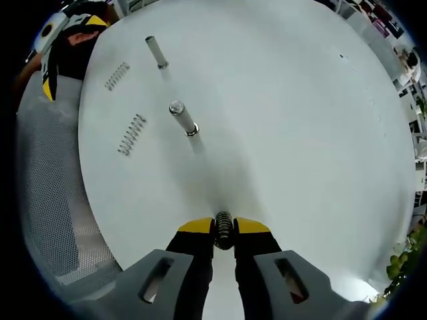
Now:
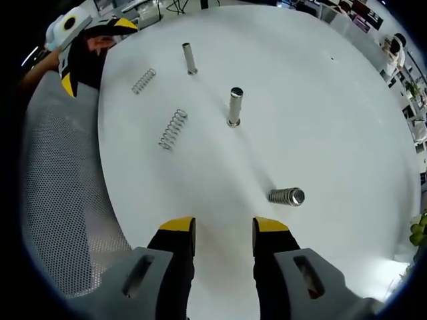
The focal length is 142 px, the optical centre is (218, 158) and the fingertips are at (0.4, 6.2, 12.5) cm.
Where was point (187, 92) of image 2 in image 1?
[153, 90]
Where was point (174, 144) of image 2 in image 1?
[132, 149]
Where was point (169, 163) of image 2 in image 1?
[126, 168]
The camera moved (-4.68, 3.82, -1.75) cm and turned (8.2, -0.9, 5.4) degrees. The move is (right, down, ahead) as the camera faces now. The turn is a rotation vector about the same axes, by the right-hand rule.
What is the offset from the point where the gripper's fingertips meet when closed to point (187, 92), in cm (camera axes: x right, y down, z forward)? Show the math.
Same point in image 1: (153, 90)
Lens distortion: too large to triangulate
Depth by eye ≈ 18.8 cm
Right of the camera ≈ -4.6 cm
Down from the camera ≈ -9.7 cm
Offset = (right, down, depth) - fingertips = (-4.6, -9.7, 18.8) - (0.4, 6.2, 12.5) = (-5.0, -15.9, 6.3) cm
Between the fingers? no
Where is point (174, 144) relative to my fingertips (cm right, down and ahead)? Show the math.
Same point in image 1: (132, 149)
Lens distortion: too large to triangulate
Depth by eye ≈ 16.7 cm
Right of the camera ≈ -5.4 cm
Down from the camera ≈ -1.8 cm
Offset = (right, down, depth) - fingertips = (-5.4, -1.8, 16.7) - (0.4, 6.2, 12.5) = (-5.8, -8.0, 4.2) cm
Between the fingers? no
